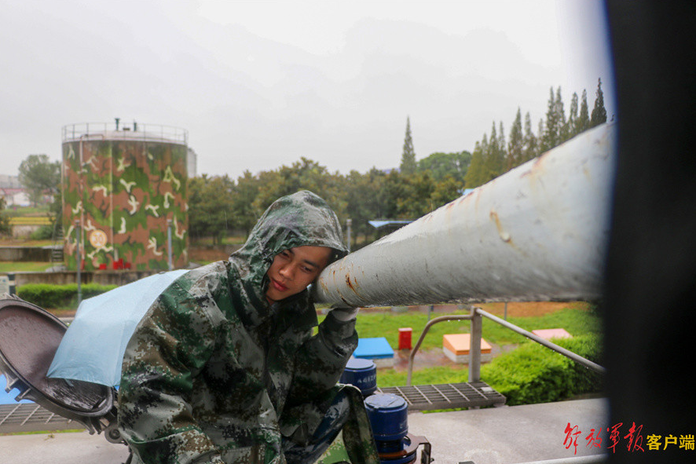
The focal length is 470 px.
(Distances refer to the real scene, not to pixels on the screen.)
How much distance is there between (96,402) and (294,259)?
2.45 metres

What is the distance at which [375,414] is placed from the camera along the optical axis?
2964 millimetres

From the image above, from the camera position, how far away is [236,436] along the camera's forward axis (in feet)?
7.48

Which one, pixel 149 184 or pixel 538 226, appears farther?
pixel 149 184

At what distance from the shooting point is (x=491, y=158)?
1488cm

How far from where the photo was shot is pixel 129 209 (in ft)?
56.3

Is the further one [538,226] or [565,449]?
[565,449]

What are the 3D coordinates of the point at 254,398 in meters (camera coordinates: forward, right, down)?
(2.32, -0.46, 0.82)

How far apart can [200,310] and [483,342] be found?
9.19 metres

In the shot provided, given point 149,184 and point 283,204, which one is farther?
point 149,184

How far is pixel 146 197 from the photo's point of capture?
17407 millimetres

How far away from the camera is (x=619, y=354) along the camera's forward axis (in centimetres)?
40

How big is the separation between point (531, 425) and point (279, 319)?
3004 millimetres

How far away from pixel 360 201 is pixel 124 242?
925 cm

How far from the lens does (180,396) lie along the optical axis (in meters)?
1.92

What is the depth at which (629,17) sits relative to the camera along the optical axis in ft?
1.23

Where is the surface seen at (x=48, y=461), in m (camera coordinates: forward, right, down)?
(3.61, -2.29, 1.75)

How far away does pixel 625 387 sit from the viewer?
0.41 m

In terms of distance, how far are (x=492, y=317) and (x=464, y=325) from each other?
38.9 feet

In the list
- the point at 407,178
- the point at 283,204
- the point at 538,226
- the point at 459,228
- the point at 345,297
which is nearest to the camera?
the point at 538,226

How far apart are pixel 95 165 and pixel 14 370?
53.8ft

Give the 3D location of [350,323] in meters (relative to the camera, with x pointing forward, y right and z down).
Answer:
(2.46, 0.01, 0.48)

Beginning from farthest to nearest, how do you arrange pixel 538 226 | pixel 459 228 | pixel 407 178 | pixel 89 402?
pixel 407 178
pixel 89 402
pixel 459 228
pixel 538 226
